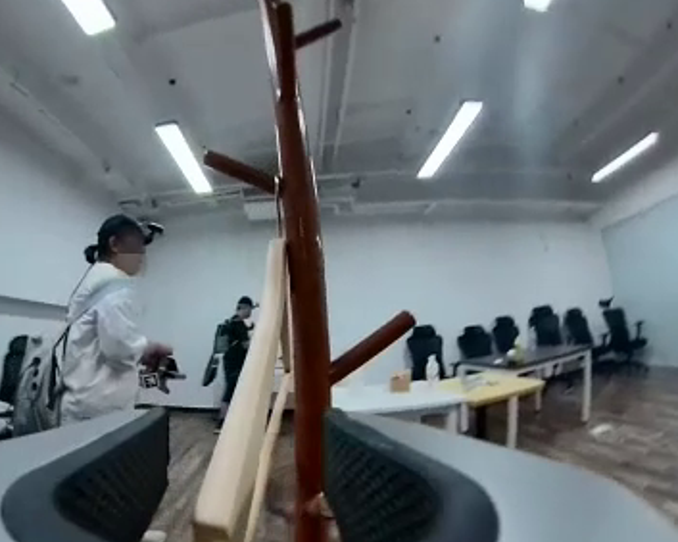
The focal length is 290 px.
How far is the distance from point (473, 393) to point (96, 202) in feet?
13.740

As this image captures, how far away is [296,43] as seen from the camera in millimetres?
317

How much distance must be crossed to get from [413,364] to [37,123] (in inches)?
200.42

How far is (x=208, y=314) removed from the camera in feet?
12.589

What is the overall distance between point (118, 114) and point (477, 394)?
369.0 centimetres

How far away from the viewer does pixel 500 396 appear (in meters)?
1.663

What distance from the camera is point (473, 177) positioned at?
4.599 m

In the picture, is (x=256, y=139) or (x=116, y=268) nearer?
(x=116, y=268)

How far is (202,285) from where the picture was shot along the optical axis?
3906 millimetres

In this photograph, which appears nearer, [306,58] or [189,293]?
[306,58]

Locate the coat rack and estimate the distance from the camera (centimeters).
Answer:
(296, 214), 25.8 centimeters

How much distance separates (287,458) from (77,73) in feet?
12.629

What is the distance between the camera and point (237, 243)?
4.099 metres

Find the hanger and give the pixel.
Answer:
(235, 483)

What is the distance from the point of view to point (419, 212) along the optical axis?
4490 millimetres

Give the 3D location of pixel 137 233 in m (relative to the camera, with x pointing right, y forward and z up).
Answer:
(-0.818, 0.994, 0.159)

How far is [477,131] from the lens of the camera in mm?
3979

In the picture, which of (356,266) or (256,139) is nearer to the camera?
(256,139)

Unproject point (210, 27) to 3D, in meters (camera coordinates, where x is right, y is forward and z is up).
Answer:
(-0.845, 1.682, 1.895)
